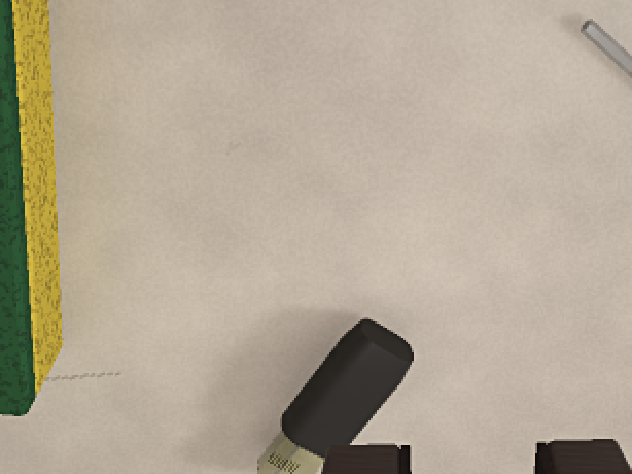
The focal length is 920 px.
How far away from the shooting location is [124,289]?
0.21m

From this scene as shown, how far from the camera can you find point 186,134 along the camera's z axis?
0.648 feet

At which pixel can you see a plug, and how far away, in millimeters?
(336,404), 210 millimeters

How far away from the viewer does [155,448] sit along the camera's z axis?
0.759ft

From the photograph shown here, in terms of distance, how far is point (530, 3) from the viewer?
7.22 inches

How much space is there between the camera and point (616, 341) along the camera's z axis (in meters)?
0.21
